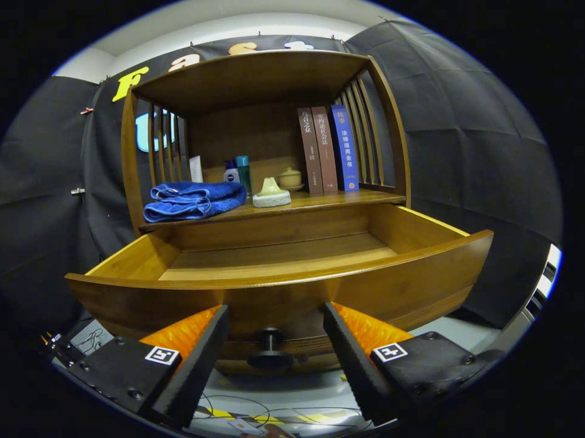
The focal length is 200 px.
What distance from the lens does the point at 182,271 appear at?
359 millimetres

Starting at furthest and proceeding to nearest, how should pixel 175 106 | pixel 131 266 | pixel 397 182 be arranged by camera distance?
1. pixel 175 106
2. pixel 397 182
3. pixel 131 266

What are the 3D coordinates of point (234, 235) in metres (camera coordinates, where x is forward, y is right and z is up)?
(0.447, -0.134, -0.043)

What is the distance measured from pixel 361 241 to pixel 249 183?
14.75 inches

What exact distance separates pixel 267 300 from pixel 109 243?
5.052ft

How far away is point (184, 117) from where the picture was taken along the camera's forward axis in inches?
21.95

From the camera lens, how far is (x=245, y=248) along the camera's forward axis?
45.3 cm

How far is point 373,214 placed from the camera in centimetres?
43.4

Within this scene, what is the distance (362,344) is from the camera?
7.7 cm

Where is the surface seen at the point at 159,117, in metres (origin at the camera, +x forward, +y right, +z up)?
(0.412, -0.376, 0.351)

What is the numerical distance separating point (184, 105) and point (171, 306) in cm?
64.3

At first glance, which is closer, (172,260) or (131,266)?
(131,266)

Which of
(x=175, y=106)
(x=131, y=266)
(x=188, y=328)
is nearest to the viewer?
(x=188, y=328)

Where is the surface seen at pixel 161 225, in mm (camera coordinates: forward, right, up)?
(320, -246, -11)

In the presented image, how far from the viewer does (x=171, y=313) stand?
0.122 metres

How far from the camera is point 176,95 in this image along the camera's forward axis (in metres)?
0.373

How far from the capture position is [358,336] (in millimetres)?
85

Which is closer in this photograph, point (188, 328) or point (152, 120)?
point (188, 328)

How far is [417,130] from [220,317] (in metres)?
1.092

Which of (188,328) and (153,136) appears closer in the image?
(188,328)

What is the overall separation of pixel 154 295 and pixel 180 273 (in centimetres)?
27.2

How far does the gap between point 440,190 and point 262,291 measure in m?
0.910

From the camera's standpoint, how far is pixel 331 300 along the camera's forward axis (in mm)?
131
